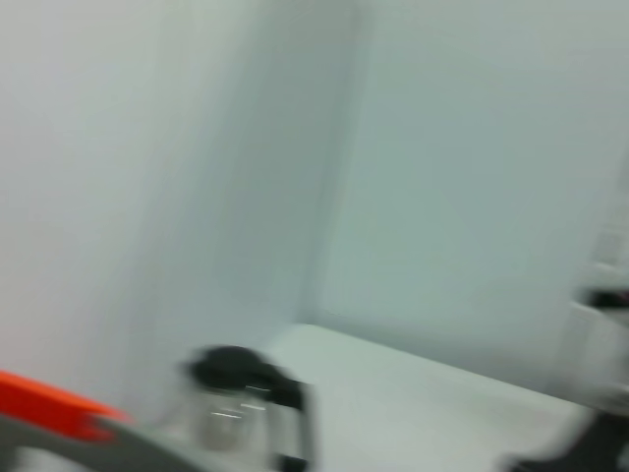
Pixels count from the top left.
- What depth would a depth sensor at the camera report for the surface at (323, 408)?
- roughly 702 millimetres
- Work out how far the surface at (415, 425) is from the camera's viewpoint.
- roughly 700 millimetres
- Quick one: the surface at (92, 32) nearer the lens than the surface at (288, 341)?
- yes
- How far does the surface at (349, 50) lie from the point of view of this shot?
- roughly 738 millimetres
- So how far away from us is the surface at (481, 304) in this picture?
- roughly 844 millimetres
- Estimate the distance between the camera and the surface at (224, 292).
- roughly 652 millimetres
